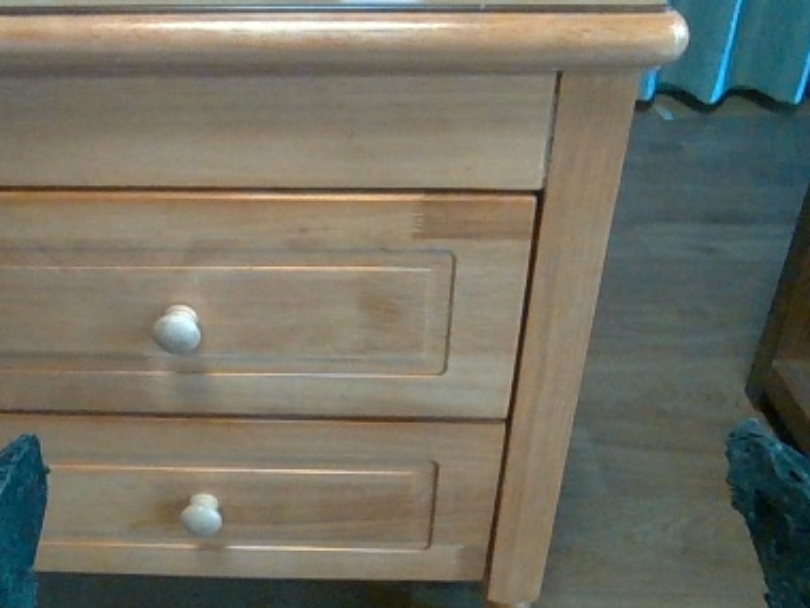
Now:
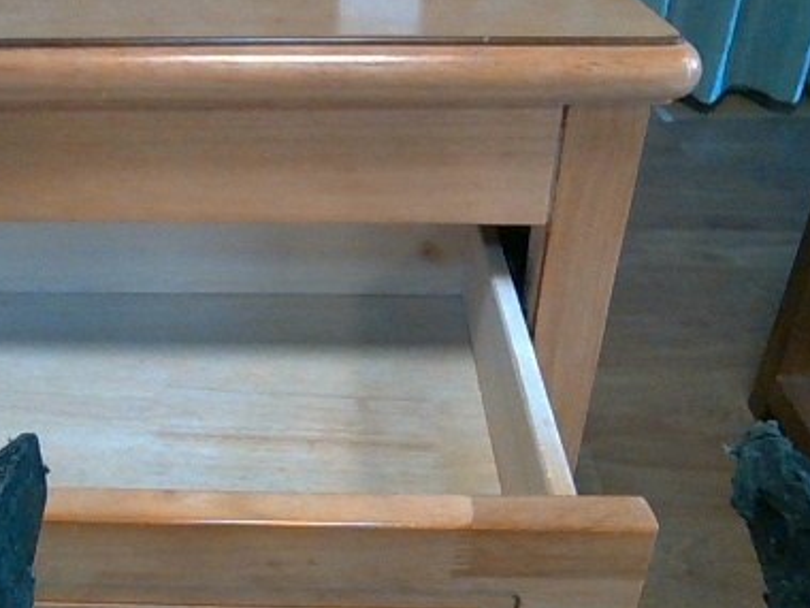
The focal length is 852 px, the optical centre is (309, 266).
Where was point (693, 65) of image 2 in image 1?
[680, 31]
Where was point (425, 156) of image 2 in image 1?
[424, 122]
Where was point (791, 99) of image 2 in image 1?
[792, 100]
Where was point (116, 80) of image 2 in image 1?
[129, 45]
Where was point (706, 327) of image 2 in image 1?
[704, 317]
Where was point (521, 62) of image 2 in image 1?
[515, 29]
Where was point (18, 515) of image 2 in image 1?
on the gripper
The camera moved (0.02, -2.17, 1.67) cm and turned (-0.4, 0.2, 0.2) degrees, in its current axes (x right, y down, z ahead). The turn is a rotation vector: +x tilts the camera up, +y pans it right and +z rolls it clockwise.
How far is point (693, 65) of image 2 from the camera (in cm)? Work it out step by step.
Same point in image 1: (680, 31)
Lens distortion: small
With the camera's turn undone = (680, 31) rotated by (0.4, -0.2, -0.2) degrees = (676, 24)
Disparity in y = 24 − 65 = -41 px
Pixels from centre = 24 − 266 = -242 px
Depth = (focal length × move down − pixels from centre × move ahead) ÷ disparity = (852 × (-2.17) − (-242) × 1.67) ÷ (-41) = (-1848.84 − (-404.14)) ÷ (-41) = -1444.7 ÷ (-41) = 35.2 cm
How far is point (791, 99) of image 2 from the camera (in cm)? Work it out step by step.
Same point in image 1: (792, 100)
Lens distortion: small
With the camera's turn undone = (792, 100) rotated by (0.4, -0.2, -0.2) degrees = (788, 92)
Disparity in y = 92 − 99 = -7 px, too small to triangulate
Depth ≈ 170.1 cm
